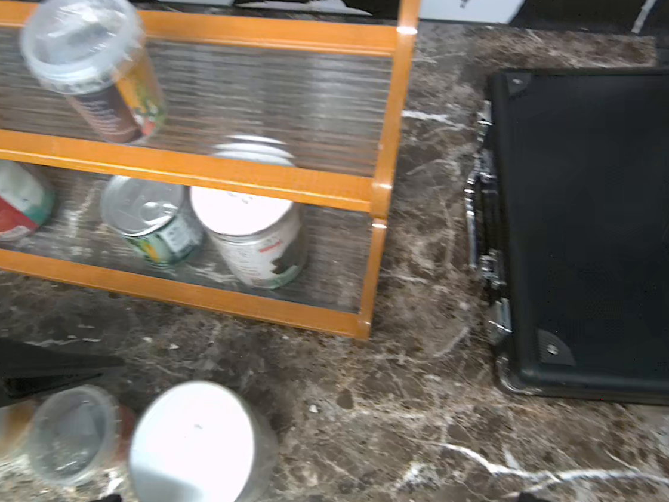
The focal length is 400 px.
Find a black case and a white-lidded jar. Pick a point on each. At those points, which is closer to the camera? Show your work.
Black case: at (626, 256), depth ≈ 32.3 cm
White-lidded jar: at (81, 35), depth ≈ 24.3 cm
Comparison: 24.3 < 32.3
Closer: white-lidded jar
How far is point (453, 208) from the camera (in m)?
0.420
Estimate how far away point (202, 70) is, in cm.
31.2
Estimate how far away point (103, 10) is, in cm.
24.3
